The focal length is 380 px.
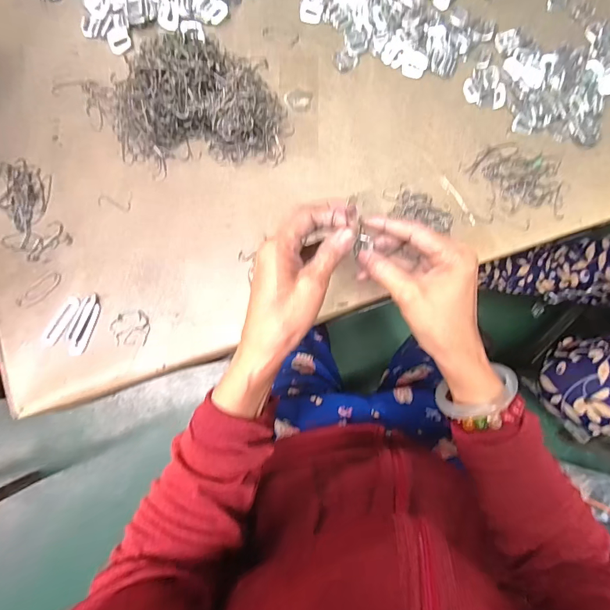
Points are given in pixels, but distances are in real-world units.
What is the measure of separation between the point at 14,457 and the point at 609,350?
1.537 m

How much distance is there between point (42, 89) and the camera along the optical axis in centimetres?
45.5

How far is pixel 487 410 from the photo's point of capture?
29.6 cm

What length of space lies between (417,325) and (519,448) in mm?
122

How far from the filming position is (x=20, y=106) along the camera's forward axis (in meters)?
0.453

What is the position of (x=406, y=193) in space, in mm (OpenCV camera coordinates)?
(119, -130, 427)

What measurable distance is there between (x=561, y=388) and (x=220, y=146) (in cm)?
59.1

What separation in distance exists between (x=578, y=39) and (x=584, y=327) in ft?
2.643

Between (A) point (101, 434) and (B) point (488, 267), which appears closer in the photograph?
(B) point (488, 267)

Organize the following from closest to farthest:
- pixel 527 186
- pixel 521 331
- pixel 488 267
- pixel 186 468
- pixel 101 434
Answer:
pixel 186 468 < pixel 527 186 < pixel 488 267 < pixel 521 331 < pixel 101 434

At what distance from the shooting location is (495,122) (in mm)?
433

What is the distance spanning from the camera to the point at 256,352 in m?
0.270

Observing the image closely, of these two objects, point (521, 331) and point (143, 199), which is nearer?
point (143, 199)

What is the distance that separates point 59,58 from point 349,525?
602mm

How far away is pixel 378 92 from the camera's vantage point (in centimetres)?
44.3

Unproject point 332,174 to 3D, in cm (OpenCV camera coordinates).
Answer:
(3.4, -15.3, 43.2)

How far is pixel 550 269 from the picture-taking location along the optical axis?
2.483ft

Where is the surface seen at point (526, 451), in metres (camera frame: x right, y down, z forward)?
(0.169, 0.110, 0.289)

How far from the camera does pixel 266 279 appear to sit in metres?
0.268

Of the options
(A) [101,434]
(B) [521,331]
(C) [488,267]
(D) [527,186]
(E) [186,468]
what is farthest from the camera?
(A) [101,434]

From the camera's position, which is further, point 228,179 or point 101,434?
point 101,434

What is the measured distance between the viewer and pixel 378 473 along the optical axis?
377 millimetres

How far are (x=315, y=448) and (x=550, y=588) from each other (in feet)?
0.724
